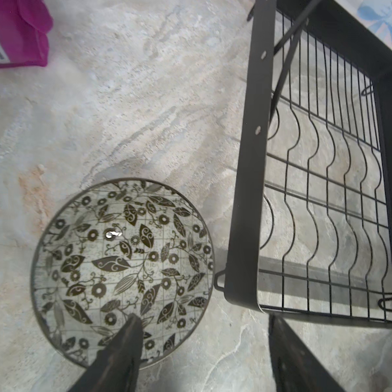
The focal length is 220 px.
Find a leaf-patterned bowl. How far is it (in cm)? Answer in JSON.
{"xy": [123, 261], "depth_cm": 19.2}
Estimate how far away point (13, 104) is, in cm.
18.7
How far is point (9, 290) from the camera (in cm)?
16.3
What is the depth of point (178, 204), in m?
0.18
